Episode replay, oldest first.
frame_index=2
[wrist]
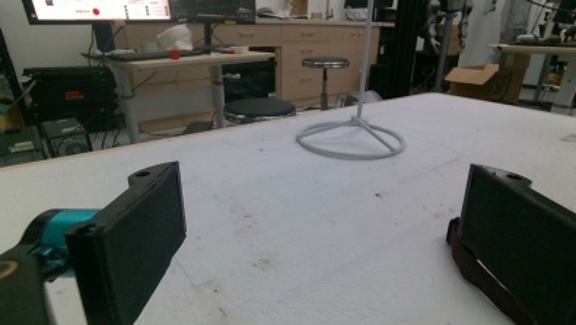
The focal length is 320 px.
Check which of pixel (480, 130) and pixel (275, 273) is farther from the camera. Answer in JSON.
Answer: {"answer": "pixel (480, 130)"}
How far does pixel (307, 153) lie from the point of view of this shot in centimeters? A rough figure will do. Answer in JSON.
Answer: {"answer_cm": 37}
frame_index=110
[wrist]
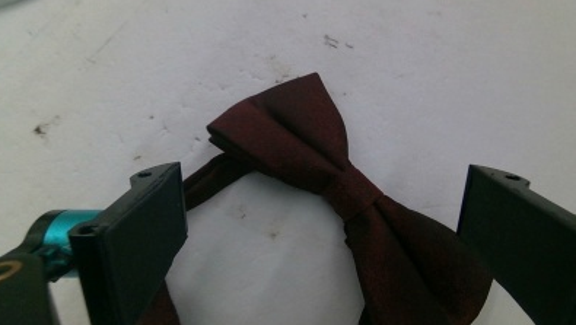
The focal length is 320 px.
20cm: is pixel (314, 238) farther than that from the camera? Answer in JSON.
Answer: {"answer": false}
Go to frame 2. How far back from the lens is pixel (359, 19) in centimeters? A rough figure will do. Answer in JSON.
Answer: {"answer_cm": 326}
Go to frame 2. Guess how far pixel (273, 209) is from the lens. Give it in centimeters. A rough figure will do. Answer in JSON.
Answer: {"answer_cm": 25}
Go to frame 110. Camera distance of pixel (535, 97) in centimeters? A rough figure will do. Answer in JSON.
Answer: {"answer_cm": 15}
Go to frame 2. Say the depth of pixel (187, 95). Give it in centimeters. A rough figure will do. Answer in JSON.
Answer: {"answer_cm": 191}
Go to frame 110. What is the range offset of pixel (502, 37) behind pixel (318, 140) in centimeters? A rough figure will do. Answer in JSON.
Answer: {"answer_cm": 4}
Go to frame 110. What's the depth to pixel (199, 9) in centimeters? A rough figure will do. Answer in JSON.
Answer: {"answer_cm": 17}
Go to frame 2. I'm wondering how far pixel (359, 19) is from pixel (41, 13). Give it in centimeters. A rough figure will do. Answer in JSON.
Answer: {"answer_cm": 278}
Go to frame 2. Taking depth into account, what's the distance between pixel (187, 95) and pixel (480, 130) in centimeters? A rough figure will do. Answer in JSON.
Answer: {"answer_cm": 174}
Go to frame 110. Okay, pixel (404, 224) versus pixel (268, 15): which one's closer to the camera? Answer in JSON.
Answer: {"answer": "pixel (404, 224)"}
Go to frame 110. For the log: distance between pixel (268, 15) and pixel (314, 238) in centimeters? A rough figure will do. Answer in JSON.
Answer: {"answer_cm": 12}
